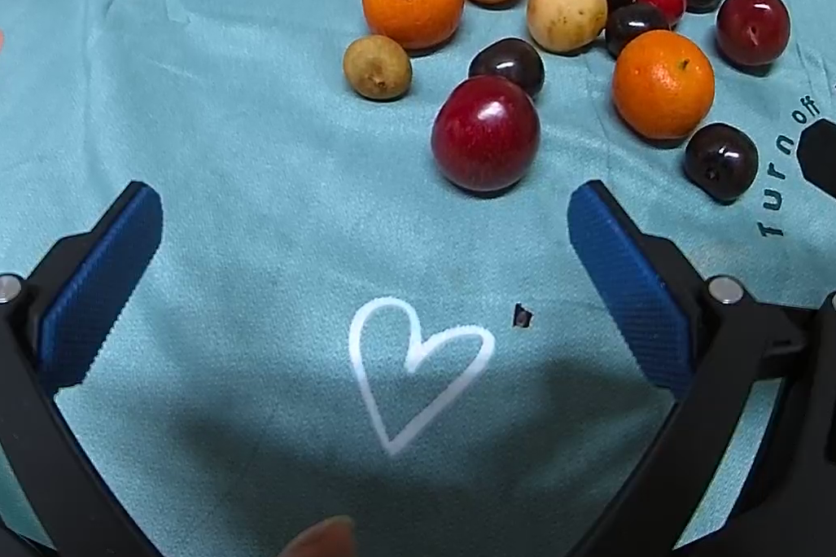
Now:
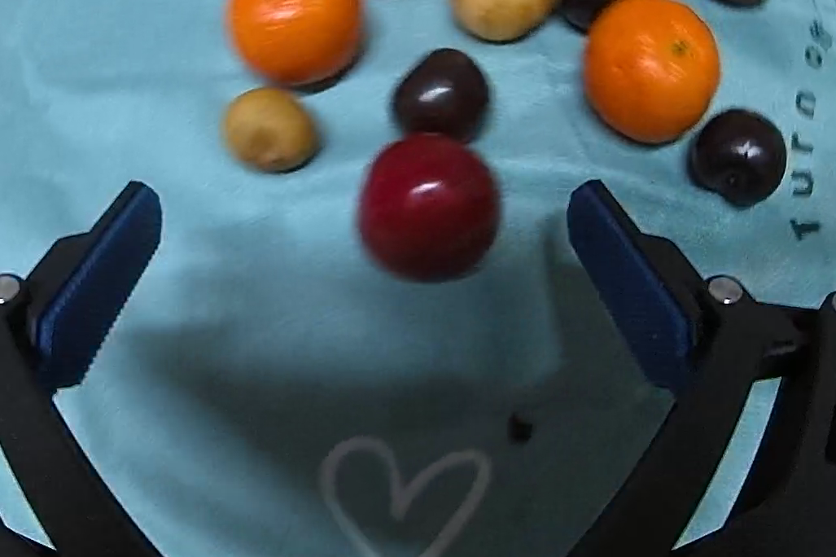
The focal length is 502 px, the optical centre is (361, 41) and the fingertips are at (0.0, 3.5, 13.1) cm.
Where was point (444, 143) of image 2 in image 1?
[510, 85]
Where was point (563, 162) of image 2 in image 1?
[587, 136]
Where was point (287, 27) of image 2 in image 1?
out of view
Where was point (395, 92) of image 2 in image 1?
[475, 60]
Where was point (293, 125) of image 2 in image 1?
[399, 64]
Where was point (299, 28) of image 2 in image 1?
out of view
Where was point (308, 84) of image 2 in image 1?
[412, 48]
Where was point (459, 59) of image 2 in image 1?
[526, 47]
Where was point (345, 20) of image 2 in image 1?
[451, 6]
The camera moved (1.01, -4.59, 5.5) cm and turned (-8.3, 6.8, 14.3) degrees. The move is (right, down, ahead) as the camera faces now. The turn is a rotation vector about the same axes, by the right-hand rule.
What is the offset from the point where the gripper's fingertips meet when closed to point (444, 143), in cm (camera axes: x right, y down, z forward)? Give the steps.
Same point in image 1: (510, 85)
Lens distortion: small
Without the rotation = (510, 85) rotated by (8.3, -6.8, -14.3) degrees = (445, -17)
Parallax in y = -17 - 143 = -160 px
Pixels from centre = -17 - 41 = -58 px
Depth = (focal length · move down - pixels from centre · move ahead) / parallax = (502 · (-4.59) - (-58) · 5.5) / (-160) = (-2304.18 - (-319)) / (-160) = -1985.18 / (-160) = 12.4 cm
Right of the camera = (x - centre x) · depth / focal length = (444 - 361) · 12.4 / 502 = 2.1 cm
Down from the camera = (y - centre y) · depth / focal length = (143 - 41) · 12.4 / 502 = 2.5 cm
Offset = (right, down, depth) - fingertips = (2.1, 2.5, 12.4) - (0.0, 3.5, 13.1) = (2.1, -1.0, -0.7) cm
Would closing now pinch that exact spot? maybe
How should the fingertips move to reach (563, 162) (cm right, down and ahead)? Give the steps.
Same point in image 1: (587, 136)
Lens distortion: noticeable, but triangulation still works here
Without the rotation = (587, 136) rotated by (8.3, -6.8, -14.3) degrees = (524, 12)
Parallax in y = 12 - 162 = -150 px
Pixels from centre = 12 - 41 = -29 px
Depth = (focal length · move down - pixels from centre · move ahead) / parallax = (502 · (-4.59) - (-29) · 5.5) / (-150) = (-2304.18 - (-159.5)) / (-150) = -2144.68 / (-150) = 14.3 cm
Right of the camera ≈ 6.2 cm
Down from the camera ≈ 3.7 cm
Offset = (right, down, depth) - fingertips = (6.2, 3.7, 14.3) - (0.0, 3.5, 13.1) = (6.2, 0.2, 1.2) cm
Would closing now pinch that exact spot? no
